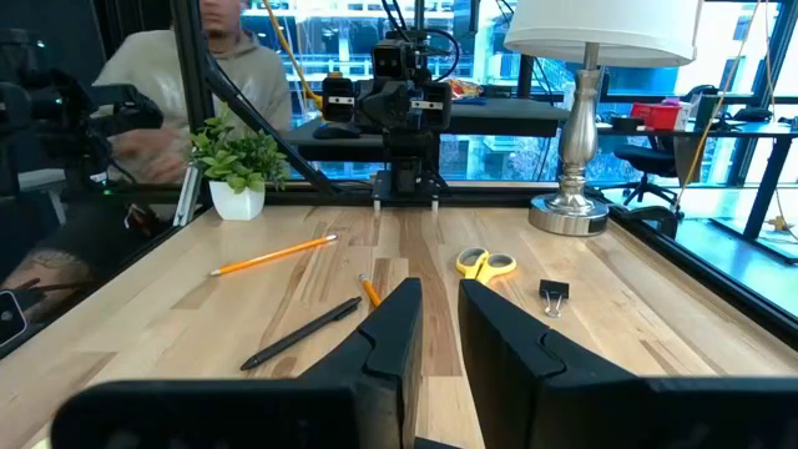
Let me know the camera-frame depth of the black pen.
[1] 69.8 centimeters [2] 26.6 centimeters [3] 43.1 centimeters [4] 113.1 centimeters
[3]

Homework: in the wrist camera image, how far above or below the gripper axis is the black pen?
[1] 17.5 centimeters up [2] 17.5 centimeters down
[2]

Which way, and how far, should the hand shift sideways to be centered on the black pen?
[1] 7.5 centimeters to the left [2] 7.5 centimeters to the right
[1]

